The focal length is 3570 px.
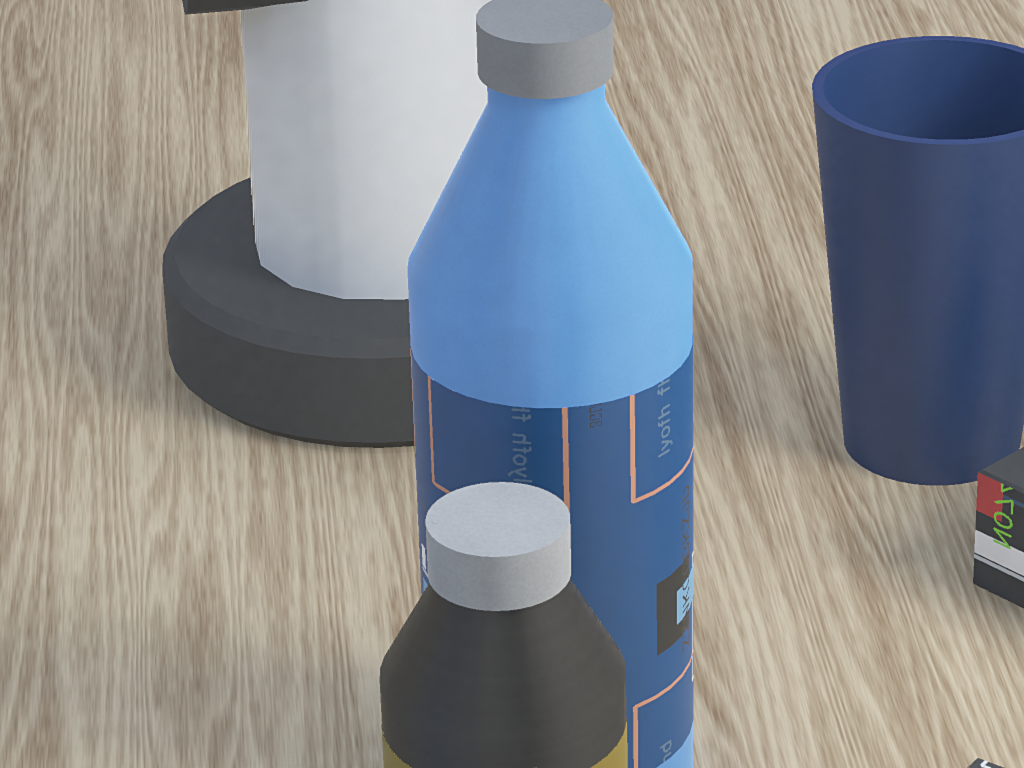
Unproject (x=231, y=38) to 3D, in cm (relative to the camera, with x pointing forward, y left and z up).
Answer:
(127.3, 10.0, 12.3)

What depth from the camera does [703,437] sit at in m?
1.014

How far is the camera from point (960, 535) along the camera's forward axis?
96.4 centimetres

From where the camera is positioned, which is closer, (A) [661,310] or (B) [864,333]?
(A) [661,310]

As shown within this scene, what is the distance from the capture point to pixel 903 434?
981 mm

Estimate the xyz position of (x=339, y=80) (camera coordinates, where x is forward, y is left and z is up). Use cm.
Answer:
(98.6, 4.8, 8.4)

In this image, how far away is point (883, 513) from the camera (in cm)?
97.5

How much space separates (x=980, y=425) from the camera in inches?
38.52

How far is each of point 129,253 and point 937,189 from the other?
0.988ft

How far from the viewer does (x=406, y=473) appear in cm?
100.1

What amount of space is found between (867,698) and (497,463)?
0.485ft

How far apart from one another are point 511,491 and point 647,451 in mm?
63

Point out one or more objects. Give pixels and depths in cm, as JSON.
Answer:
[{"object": "cup", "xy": [926, 251], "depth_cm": 94.5}]

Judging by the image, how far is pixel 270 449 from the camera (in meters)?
1.015

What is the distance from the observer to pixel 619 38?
126.5 cm

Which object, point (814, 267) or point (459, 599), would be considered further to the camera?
point (814, 267)

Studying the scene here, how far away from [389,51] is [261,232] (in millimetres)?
80

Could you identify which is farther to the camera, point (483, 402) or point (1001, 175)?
point (1001, 175)
